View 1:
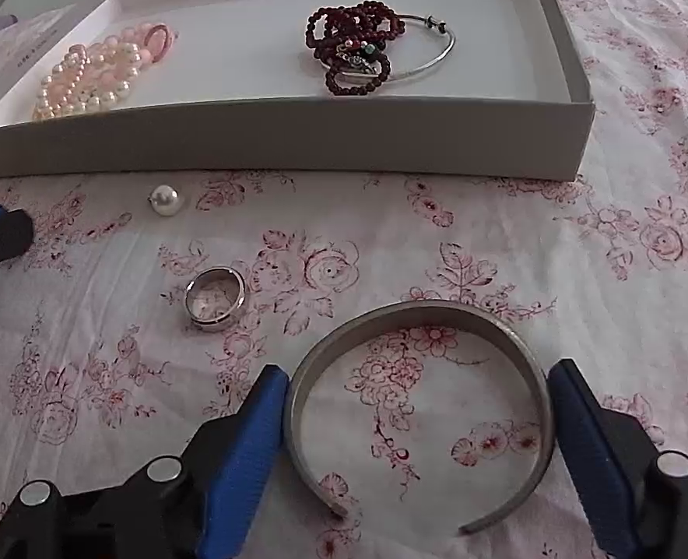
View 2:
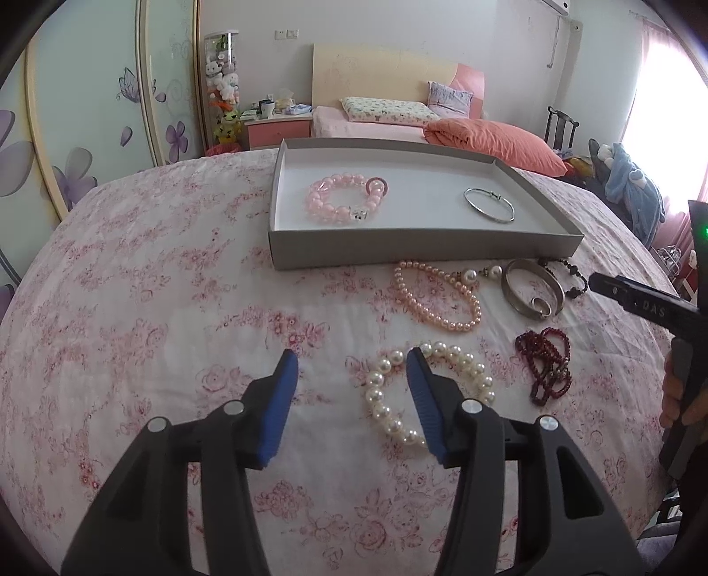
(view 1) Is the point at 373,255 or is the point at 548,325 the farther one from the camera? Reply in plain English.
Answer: Of the two, the point at 373,255 and the point at 548,325, the farther is the point at 373,255.
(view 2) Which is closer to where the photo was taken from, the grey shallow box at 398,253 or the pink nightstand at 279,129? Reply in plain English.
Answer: Looking at the grey shallow box at 398,253 and the pink nightstand at 279,129, what sits nearer the lens is the grey shallow box.
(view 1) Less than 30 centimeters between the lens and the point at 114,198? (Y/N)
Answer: Y
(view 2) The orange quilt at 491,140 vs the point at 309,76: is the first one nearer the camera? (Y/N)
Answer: Y
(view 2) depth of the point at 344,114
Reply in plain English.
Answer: The point at 344,114 sits 164.4 centimeters from the camera.
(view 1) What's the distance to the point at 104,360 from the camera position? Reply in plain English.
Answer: Seen from the camera, the point at 104,360 lies at a depth of 14.5 centimeters.
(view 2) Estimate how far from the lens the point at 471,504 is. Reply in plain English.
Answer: The distance from the camera to the point at 471,504 is 4.1 centimeters.
